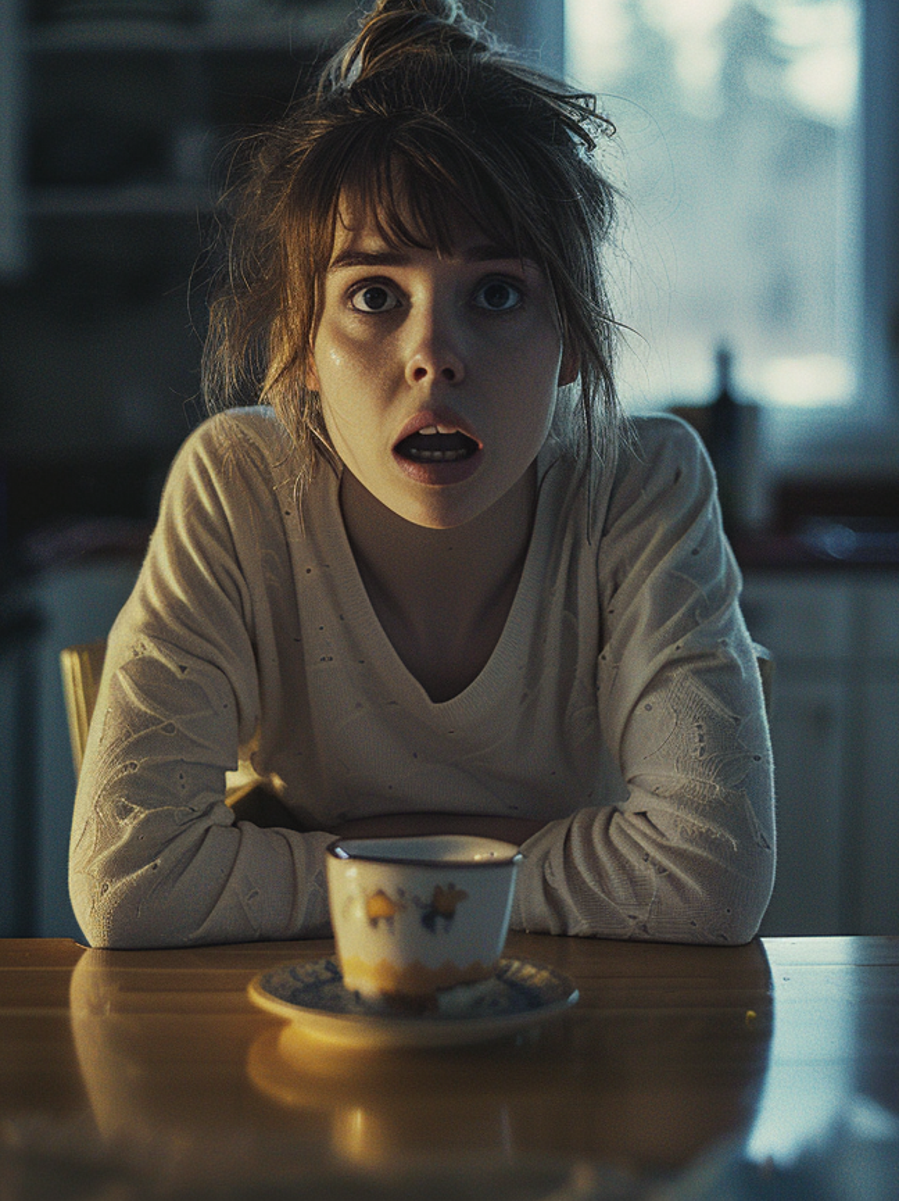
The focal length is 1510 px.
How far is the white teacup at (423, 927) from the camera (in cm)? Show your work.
Opposite edges: (330, 917), (510, 917)
True span ≈ 8.0 cm
Span in the image = 510 − 330 = 180 px
Distance from the camera = focal length × true span ÷ span in the image = 1510 × 8.0 ÷ 180 = 67.1 cm
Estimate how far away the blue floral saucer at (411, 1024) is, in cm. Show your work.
Opposite edges: (247, 997), (578, 997)
True span ≈ 15.0 cm
Span in the image = 578 − 247 = 331 px
Distance from the camera = focal length × true span ÷ span in the image = 1510 × 15.0 ÷ 331 = 68.4 cm
